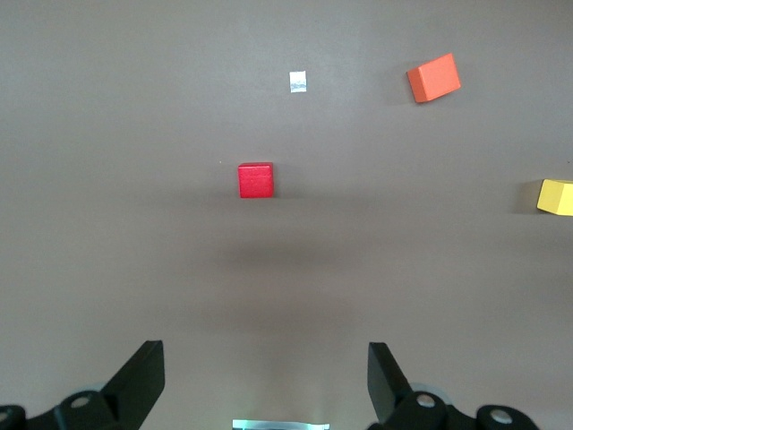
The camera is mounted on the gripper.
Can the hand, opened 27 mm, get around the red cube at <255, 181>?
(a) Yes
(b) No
(b)
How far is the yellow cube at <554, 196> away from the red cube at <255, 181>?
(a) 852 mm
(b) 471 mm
(b)
